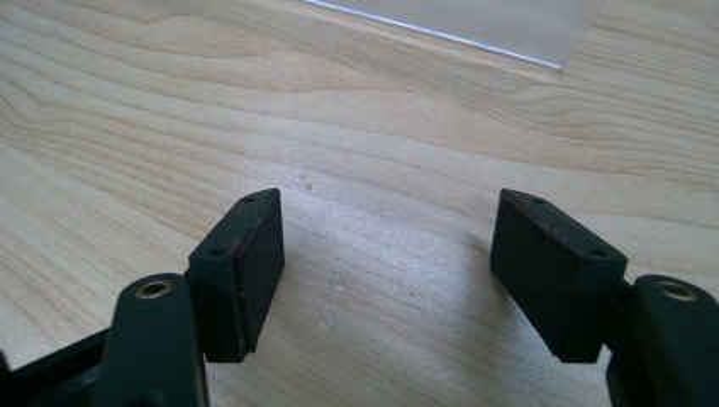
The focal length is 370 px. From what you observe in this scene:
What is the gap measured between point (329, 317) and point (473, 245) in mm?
51

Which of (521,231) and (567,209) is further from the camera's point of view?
(567,209)

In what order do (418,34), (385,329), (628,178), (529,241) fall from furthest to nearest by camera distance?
(418,34), (628,178), (385,329), (529,241)

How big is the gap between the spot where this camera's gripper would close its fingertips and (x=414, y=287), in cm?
2.1

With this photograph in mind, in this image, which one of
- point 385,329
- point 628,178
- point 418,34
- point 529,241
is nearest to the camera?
point 529,241

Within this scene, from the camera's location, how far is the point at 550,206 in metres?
0.09

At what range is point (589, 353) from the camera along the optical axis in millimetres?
70

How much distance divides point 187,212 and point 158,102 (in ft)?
0.18

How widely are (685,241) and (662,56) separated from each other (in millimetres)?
90

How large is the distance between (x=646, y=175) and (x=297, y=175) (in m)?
0.12

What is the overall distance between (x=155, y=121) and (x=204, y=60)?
0.04 meters

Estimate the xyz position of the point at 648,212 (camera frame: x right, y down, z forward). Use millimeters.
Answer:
(99, 3, 124)

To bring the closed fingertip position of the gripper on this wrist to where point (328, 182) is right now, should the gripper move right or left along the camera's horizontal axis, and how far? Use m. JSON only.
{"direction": "left", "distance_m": 0.020}

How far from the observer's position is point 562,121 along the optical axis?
142 millimetres

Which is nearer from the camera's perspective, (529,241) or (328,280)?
(529,241)

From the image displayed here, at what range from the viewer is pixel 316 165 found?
13.3cm

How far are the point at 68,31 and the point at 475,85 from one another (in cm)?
18.2

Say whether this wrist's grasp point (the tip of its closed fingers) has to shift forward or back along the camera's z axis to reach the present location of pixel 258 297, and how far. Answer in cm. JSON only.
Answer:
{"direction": "back", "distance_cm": 3.5}

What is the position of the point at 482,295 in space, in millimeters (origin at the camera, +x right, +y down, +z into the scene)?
(37, 28, 111)

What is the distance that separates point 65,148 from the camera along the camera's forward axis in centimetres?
13.6

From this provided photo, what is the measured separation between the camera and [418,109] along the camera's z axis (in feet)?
0.47

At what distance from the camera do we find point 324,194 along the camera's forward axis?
127 millimetres

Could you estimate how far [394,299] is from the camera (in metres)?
0.11

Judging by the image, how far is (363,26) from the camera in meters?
0.17

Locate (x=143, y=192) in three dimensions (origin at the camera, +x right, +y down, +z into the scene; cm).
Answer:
(-7.5, -0.4, 12.7)

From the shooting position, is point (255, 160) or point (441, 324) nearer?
point (441, 324)

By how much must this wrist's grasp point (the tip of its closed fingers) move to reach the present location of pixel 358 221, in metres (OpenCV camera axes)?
(-0.009, -0.001, 0.010)
